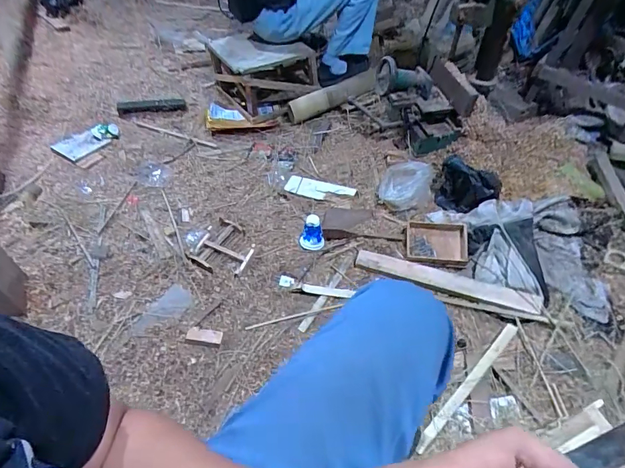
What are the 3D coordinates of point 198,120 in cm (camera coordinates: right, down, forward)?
(-41.9, -41.7, 145.4)

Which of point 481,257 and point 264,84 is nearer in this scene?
point 481,257

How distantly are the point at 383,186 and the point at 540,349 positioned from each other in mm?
594

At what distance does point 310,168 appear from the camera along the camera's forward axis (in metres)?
1.361

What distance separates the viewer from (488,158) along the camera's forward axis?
4.050 ft

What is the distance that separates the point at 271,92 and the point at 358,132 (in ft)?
1.187

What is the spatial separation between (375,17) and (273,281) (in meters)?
1.205

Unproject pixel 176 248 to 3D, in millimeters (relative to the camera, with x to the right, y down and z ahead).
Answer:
(-376, 40, 1094)

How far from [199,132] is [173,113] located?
0.523ft

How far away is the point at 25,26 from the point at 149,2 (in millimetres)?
713

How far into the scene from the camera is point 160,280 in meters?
1.030

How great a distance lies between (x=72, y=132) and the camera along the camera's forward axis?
1.378 meters

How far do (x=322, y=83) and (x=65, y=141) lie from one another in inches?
38.12

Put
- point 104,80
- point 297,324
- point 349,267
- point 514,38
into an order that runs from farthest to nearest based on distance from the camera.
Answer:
point 514,38, point 104,80, point 349,267, point 297,324

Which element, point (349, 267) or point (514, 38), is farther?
point (514, 38)

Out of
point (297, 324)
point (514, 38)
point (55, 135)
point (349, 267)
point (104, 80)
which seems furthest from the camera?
point (514, 38)

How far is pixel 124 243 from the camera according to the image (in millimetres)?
1097

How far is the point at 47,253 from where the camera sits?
104.9 centimetres

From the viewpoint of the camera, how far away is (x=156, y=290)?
101.3 cm

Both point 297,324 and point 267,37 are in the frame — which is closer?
point 297,324

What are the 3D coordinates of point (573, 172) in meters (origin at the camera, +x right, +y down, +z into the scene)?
(0.830, -0.197, 1.261)

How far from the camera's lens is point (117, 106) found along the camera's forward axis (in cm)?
145.4

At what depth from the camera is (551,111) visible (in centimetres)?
157.3
